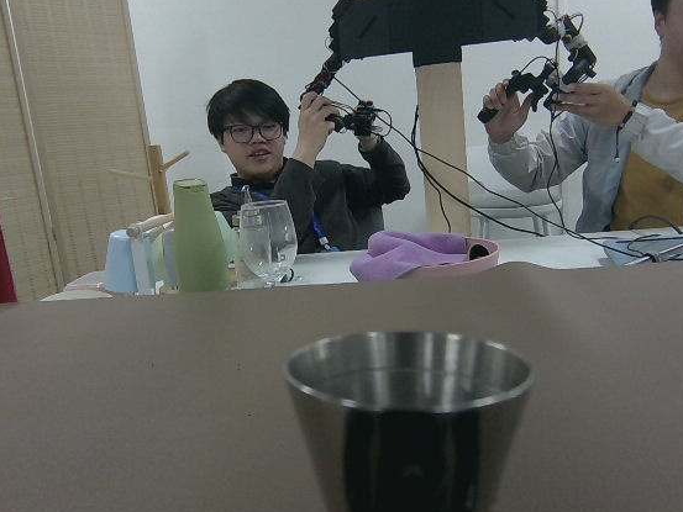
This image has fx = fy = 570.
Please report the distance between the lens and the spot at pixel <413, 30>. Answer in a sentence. The z-distance from the camera to the spot at pixel <413, 30> is 116.2 centimeters.
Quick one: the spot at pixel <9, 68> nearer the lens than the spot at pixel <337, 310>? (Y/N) N
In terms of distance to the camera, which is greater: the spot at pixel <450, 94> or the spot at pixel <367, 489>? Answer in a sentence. Of the spot at pixel <450, 94> and the spot at pixel <367, 489>, the one with the larger depth is the spot at pixel <450, 94>.
